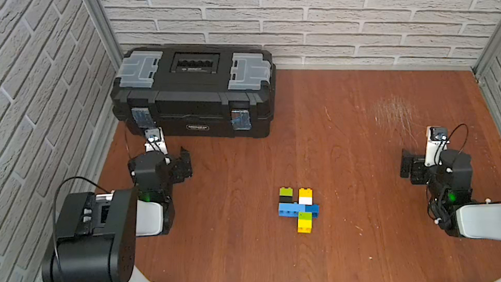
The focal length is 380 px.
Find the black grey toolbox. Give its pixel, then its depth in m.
(158, 91), 0.921 m
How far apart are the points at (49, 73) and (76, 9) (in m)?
0.225
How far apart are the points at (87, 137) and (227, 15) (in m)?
0.536
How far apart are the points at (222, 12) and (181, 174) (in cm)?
49.6
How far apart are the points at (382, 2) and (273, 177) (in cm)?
59.0
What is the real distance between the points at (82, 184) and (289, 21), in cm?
74.3
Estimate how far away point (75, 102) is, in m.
1.000
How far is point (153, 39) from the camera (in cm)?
119.1
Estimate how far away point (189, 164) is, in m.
0.898
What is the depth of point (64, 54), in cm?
94.6
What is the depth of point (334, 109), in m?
1.127
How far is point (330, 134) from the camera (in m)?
1.072
